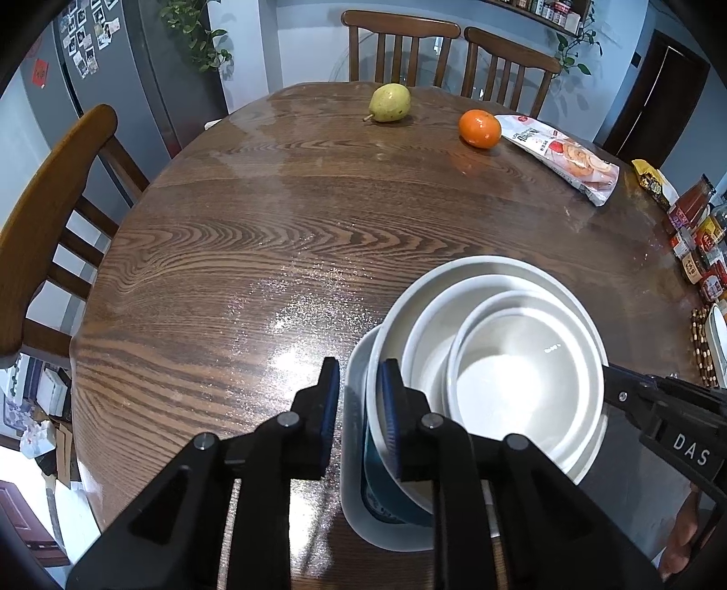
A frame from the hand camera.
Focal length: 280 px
Q1. How far into the scene is the spot at pixel (543,268), counting from the camera?
[a] 12.4cm [b] 23.3cm [c] 6.6cm [d] 43.8cm
A1. b

Q2. Tell me if the spot at pixel (155,161) is farther away than the spot at pixel (596,250).
[a] No [b] Yes
A2. b

Q3. How far from the spot at pixel (510,332) is the spot at pixel (599,298)?
[a] 11.6cm [b] 20.0cm
A3. b

Q4. i need the depth for the spot at pixel (510,332)
[a] 8.1cm [b] 13.0cm
A4. b

